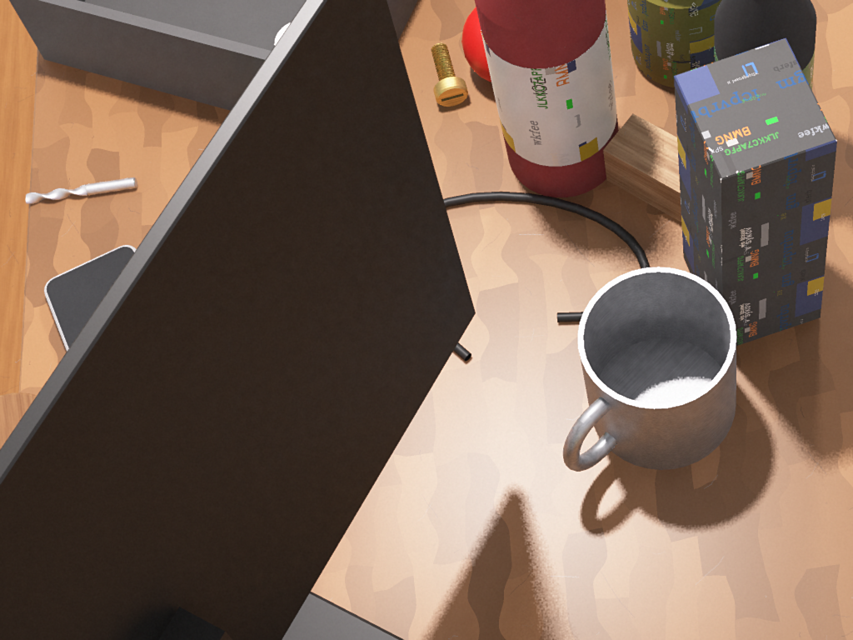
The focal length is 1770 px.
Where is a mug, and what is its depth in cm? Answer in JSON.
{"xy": [655, 362], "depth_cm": 111.3}
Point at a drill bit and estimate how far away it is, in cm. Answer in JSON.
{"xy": [84, 190], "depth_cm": 123.7}
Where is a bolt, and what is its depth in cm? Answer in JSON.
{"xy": [447, 82], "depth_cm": 120.9}
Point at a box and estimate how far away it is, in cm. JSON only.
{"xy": [755, 187], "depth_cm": 94.7}
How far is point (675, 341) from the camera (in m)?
1.12
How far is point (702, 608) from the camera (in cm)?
104.1
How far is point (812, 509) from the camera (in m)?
1.06
